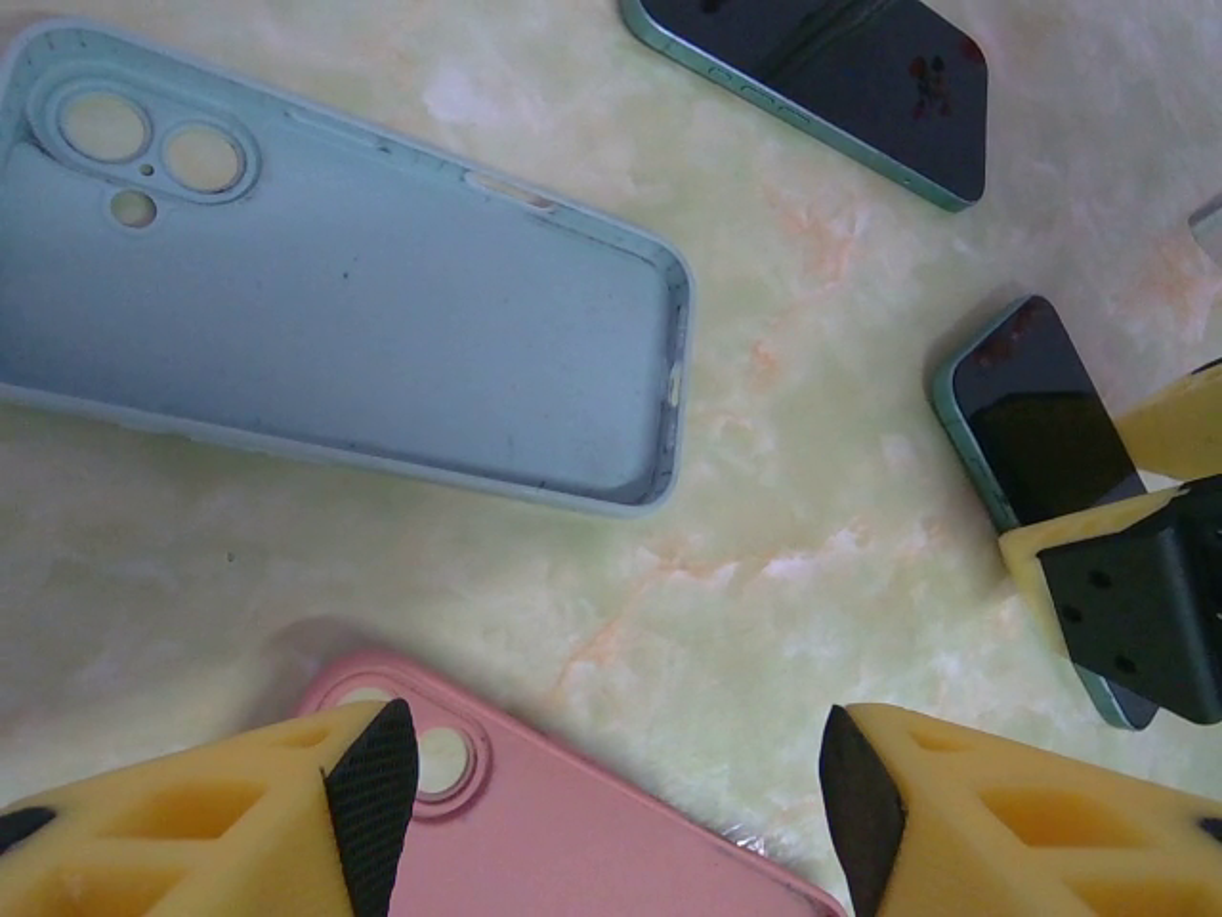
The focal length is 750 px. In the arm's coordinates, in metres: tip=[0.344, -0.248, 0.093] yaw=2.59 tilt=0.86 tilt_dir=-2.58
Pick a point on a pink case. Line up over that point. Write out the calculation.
Pink case: at (573, 841)
Going straight down, the gripper lands at: (456, 668)
Gap right in the image ≈ 0.029 m
Gap up in the image ≈ -0.037 m
Image right, in the arm's axes = (cos(yaw), sin(yaw)) = (cos(2.59), sin(2.59)) = (-0.852, 0.524)
Image up, in the arm's axes = (-sin(yaw), cos(yaw)) = (-0.524, -0.852)
Move = gap right × image right + gap up × image up = 0.029 × (-0.852, 0.524) + (-0.037) × (-0.524, -0.852) = (-0.005, 0.047) m
Goal = tip + move = (0.344, -0.248) + (-0.005, 0.047) = (0.339, -0.201) m
Length of the move = √((-0.005)² + 0.047²) = 0.047 m
Already lined up (within 0.02 m)? 0.047 ≥ 0.02, so no
